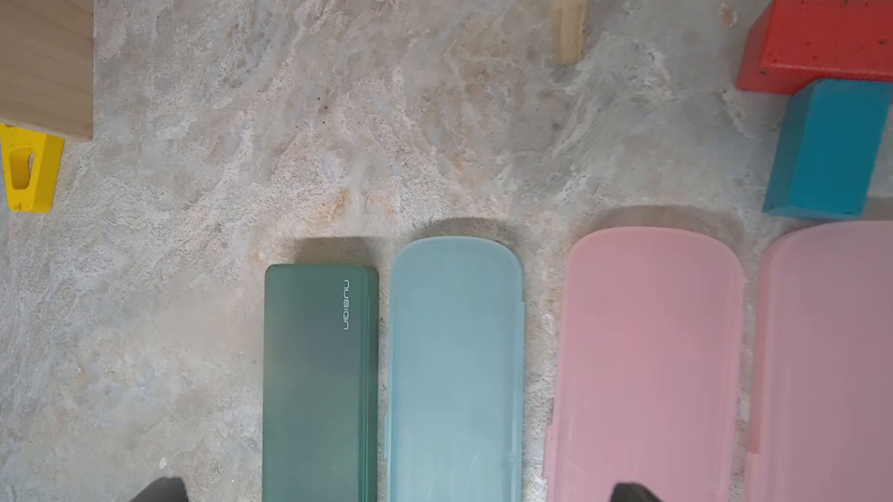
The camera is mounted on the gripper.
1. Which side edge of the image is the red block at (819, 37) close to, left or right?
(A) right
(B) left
A
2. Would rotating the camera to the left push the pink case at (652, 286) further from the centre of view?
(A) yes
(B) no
A
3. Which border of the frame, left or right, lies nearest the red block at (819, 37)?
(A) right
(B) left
A
